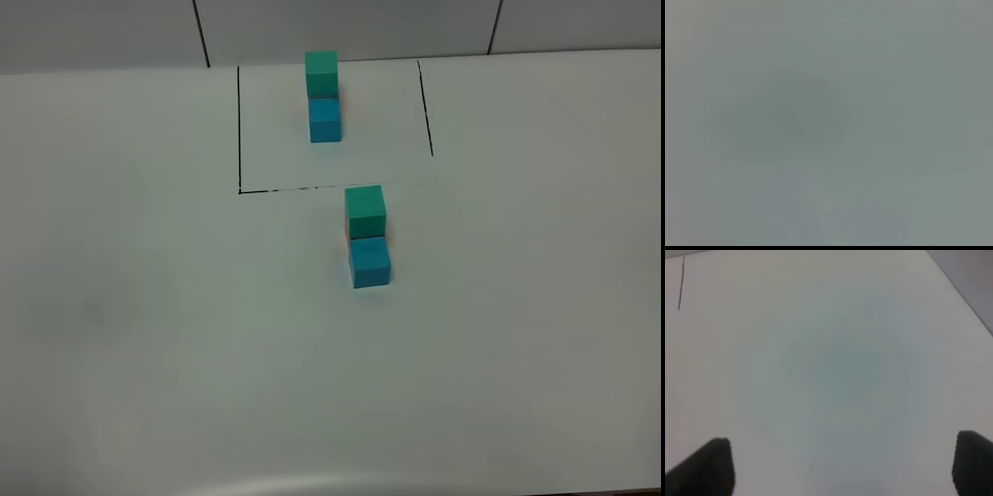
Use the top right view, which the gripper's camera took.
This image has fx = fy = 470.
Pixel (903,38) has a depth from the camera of 44.3 cm.
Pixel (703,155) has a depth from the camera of 36.2 cm.
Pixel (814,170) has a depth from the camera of 36.1 cm.
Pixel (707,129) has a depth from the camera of 37.5 cm.
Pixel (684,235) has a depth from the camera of 32.8 cm.
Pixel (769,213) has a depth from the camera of 34.0 cm.
